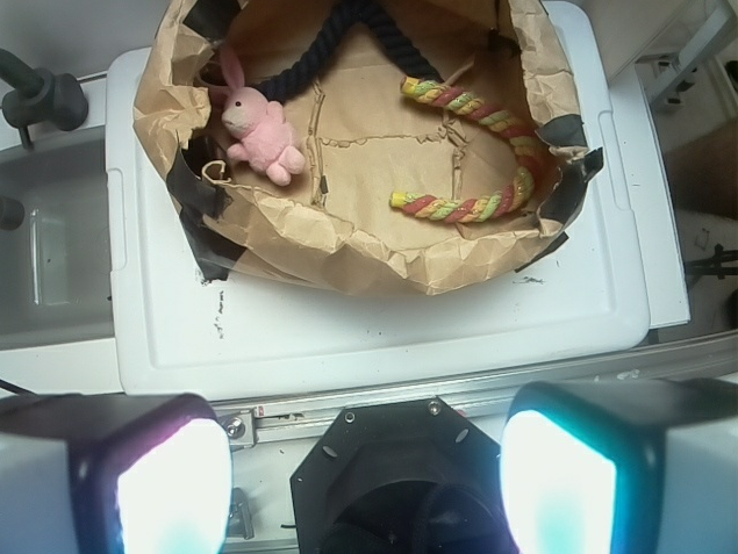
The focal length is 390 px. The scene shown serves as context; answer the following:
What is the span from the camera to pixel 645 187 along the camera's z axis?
32.4cm

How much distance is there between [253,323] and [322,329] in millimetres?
55

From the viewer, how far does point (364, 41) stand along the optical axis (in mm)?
309

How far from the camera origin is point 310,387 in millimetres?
299

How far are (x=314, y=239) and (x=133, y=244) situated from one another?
0.207 meters

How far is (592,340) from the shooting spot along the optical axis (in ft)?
1.015

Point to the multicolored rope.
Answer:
(521,186)

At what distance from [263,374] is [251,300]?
0.060 metres

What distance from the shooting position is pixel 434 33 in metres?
0.303

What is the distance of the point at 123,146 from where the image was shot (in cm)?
31.0

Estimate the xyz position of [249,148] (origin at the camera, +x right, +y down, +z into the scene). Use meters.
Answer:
(-0.088, -0.096, 0.279)

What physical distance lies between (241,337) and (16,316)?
222 millimetres

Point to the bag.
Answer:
(381, 260)

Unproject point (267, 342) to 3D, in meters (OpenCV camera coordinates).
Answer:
(-0.080, 0.052, 0.301)

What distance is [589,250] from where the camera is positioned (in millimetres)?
317

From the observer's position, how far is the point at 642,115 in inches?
13.01
